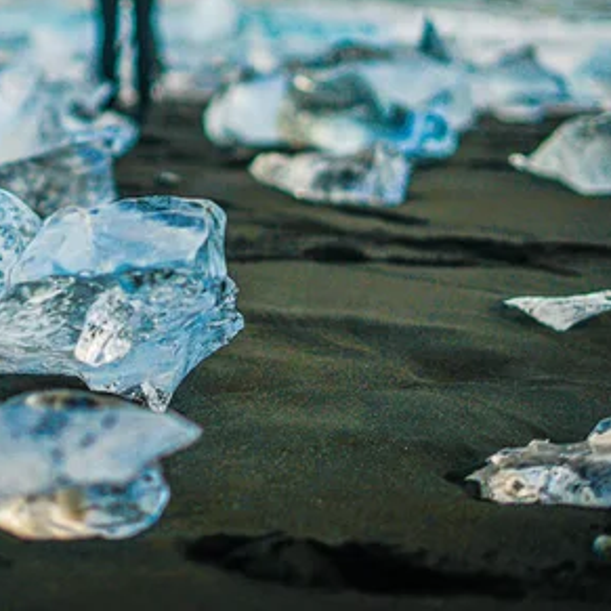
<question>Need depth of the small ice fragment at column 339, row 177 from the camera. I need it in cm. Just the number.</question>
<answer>476.5</answer>
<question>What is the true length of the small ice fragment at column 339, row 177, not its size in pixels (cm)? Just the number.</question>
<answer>57.3</answer>
